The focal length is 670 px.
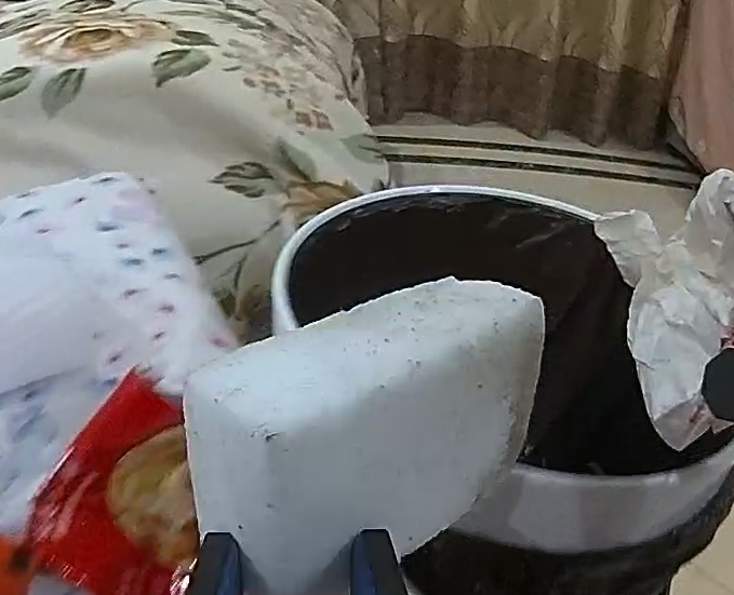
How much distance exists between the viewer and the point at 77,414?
9.08 inches

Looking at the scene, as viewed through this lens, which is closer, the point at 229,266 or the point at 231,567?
the point at 231,567

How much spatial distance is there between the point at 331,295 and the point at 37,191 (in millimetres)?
216

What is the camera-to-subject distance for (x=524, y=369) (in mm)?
142

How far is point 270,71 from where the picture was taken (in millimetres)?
703

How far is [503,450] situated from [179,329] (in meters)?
0.173

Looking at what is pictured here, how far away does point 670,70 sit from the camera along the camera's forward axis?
70.68 inches

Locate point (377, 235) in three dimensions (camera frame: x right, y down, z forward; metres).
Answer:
(0.005, -0.029, 0.317)

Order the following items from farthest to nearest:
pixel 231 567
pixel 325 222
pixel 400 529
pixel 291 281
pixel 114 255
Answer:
pixel 114 255, pixel 325 222, pixel 291 281, pixel 400 529, pixel 231 567

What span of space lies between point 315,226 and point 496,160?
154.8 centimetres

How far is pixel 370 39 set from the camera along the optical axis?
1.737 meters

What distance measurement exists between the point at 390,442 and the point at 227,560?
3.5cm

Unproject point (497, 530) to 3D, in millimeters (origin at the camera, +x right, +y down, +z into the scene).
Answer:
(40, 67, 186)

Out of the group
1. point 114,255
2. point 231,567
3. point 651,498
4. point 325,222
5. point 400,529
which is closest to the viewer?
point 231,567

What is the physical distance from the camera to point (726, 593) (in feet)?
2.340

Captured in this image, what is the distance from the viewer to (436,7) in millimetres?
1728

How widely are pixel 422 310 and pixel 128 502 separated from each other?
0.092 meters

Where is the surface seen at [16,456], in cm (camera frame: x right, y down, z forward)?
(-12.5, 5.5, 21.1)

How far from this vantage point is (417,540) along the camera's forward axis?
0.134 meters

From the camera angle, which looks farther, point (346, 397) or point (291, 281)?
point (291, 281)

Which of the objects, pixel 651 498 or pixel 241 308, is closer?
pixel 651 498

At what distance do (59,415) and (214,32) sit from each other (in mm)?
596

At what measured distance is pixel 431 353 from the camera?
120 mm
